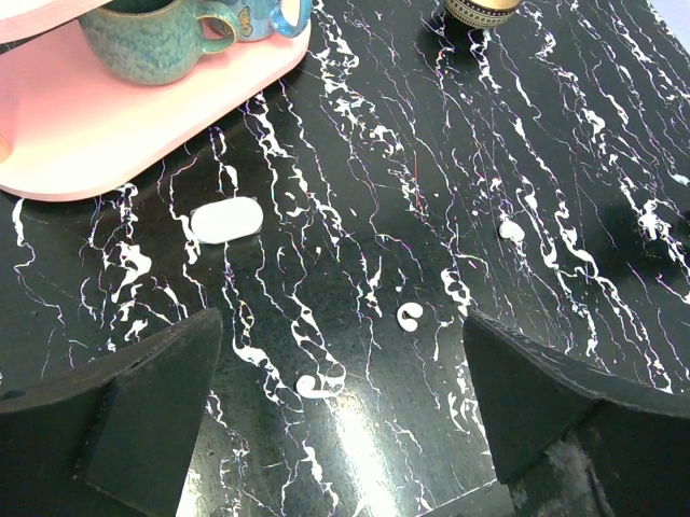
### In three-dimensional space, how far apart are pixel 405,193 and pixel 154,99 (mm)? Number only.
279

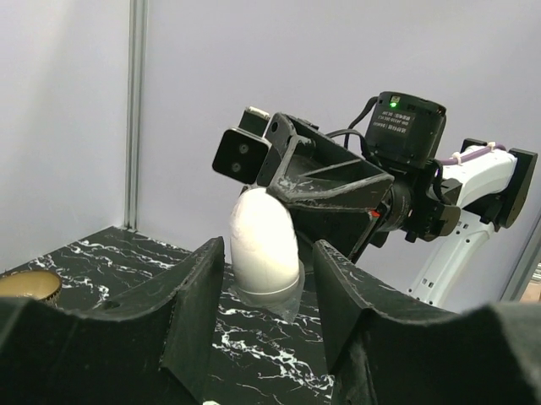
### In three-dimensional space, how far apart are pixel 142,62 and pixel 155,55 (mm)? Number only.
42

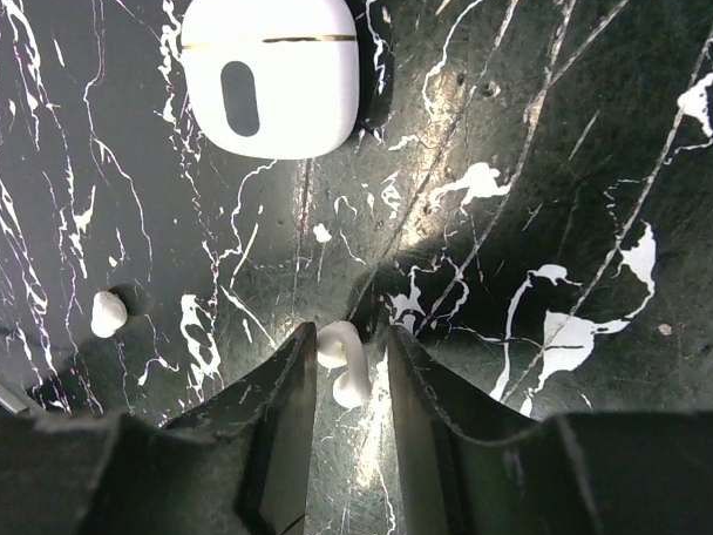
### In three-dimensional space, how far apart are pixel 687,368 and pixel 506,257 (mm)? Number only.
50

